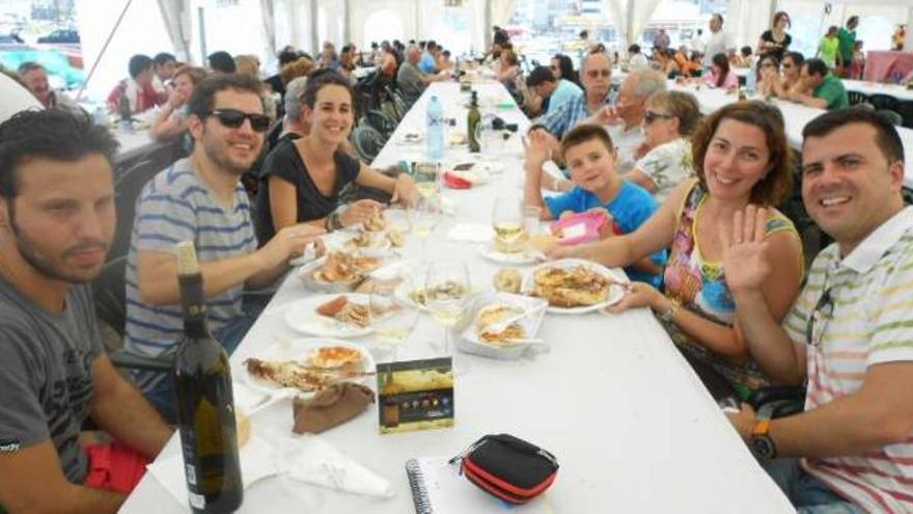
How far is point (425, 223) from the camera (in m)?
2.40
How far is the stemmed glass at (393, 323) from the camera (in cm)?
156.2
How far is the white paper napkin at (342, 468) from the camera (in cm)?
116.5
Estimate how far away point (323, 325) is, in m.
1.75
